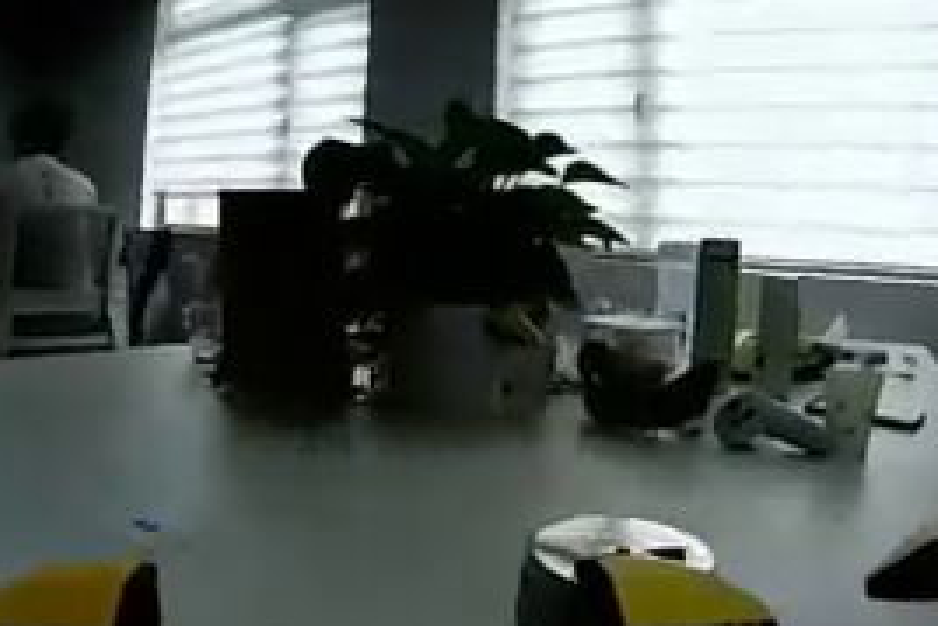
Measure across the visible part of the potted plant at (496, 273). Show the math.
Physical size ~ 34.2 cm
Endpoints: (441, 132), (544, 396)
Apparent size = sqrt((544 - 441)**2 + (396 - 132)**2) = 283 px
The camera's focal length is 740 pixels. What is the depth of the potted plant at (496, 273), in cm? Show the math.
Distance = focal length * physical size / apparent size = 740 * 34.2 / 283 = 89.4 cm
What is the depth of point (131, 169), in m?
4.422
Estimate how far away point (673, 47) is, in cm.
230.9
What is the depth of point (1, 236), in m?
2.323
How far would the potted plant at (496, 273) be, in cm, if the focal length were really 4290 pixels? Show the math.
Distance = focal length * physical size / apparent size = 4290 * 34.2 / 283 = 518.4 cm
